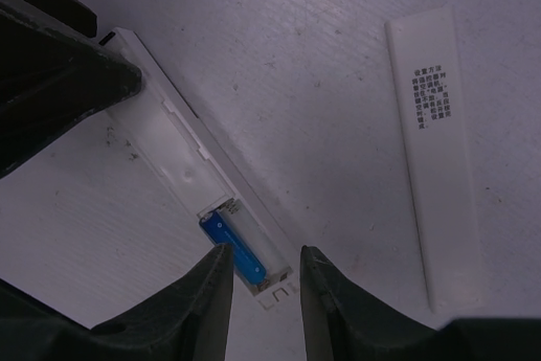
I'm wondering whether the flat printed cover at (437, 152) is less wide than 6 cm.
Yes.
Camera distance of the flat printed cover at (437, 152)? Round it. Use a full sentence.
The range from the camera to the flat printed cover at (437, 152) is 20 cm.
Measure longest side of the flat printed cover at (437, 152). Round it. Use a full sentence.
From one end to the other, the flat printed cover at (437, 152) is roughly 15 cm.
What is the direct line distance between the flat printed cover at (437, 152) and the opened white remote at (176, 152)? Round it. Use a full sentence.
The Euclidean distance from the flat printed cover at (437, 152) to the opened white remote at (176, 152) measures 13 cm.
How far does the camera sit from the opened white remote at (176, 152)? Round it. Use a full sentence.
The distance between the lens and the opened white remote at (176, 152) is 20 cm.
